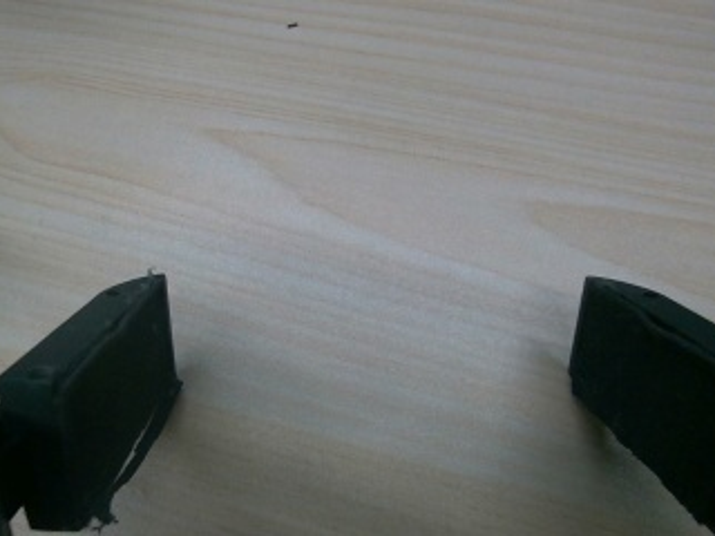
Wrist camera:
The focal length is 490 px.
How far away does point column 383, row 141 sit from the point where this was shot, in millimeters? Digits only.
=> 133
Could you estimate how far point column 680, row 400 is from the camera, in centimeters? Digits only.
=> 6.9
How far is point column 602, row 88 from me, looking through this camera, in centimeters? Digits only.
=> 14.6
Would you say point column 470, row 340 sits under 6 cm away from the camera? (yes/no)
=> No
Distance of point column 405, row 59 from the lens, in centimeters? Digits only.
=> 14.9
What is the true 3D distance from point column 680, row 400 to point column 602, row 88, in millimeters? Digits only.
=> 108
